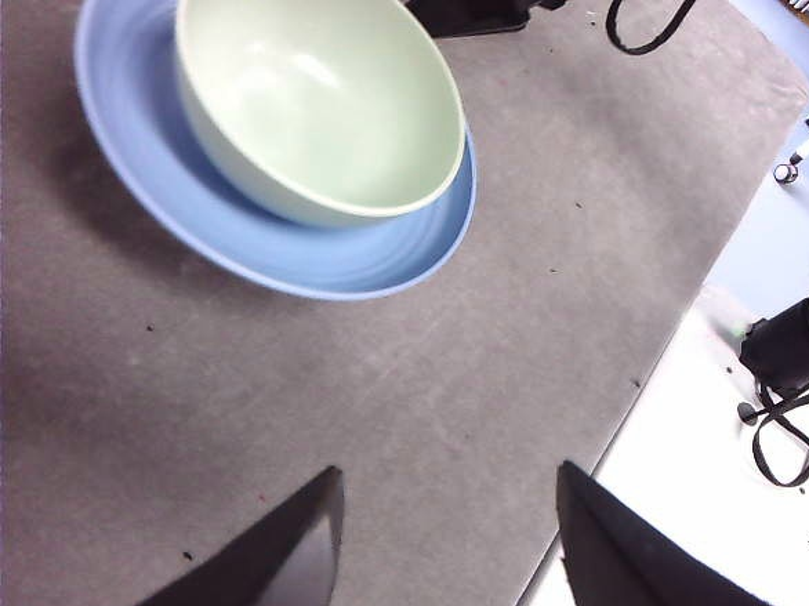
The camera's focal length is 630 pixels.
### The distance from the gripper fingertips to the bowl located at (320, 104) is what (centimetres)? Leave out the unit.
31.6

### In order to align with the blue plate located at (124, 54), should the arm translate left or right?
left

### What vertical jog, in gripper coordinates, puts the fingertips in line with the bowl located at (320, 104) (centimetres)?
up: 6.7

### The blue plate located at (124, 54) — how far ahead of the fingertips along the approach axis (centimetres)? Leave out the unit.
24.2

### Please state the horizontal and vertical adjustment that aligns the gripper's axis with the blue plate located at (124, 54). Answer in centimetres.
left: 16.6 and up: 9.1

